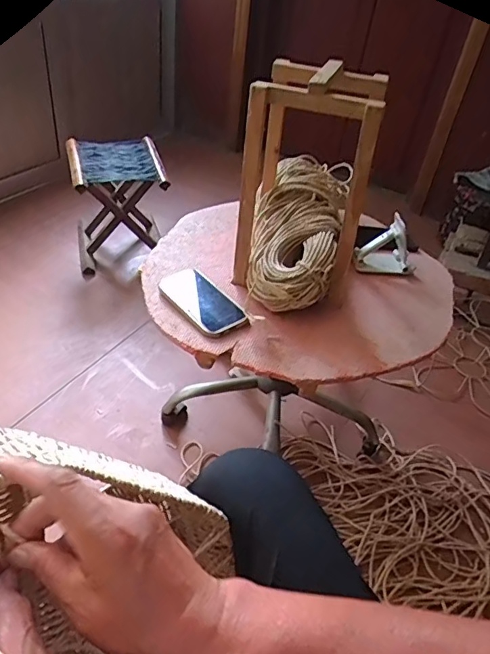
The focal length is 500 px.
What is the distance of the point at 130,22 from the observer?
1.838 metres

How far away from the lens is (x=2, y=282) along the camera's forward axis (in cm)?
139.6

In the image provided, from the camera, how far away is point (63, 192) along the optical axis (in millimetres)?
1807

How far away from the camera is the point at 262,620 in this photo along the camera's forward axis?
0.317m

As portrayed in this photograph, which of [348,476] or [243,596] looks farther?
[348,476]

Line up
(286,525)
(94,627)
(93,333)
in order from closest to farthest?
(94,627), (286,525), (93,333)

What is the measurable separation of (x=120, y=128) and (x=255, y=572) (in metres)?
2.053

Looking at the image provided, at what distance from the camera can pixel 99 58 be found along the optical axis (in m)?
1.864

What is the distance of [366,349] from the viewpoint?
2.546ft

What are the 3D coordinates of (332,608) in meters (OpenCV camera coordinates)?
(0.059, 0.188, 0.336)

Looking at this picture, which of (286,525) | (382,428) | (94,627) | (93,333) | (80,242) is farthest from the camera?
(80,242)

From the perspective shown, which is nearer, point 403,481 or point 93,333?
point 403,481

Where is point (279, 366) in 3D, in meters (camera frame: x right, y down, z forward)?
(0.049, 0.057, 0.725)

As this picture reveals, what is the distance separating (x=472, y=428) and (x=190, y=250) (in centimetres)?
80.7

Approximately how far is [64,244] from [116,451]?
77.7 cm

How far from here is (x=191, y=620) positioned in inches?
11.75

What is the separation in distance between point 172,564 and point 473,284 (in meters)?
1.333

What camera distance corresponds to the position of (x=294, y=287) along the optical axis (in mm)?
766

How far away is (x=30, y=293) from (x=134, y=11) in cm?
115.0

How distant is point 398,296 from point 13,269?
1103mm

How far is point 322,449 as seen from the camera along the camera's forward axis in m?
1.088

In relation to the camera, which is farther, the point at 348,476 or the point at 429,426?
the point at 429,426

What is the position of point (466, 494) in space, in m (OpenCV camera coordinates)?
(0.462, 0.349, 1.048)
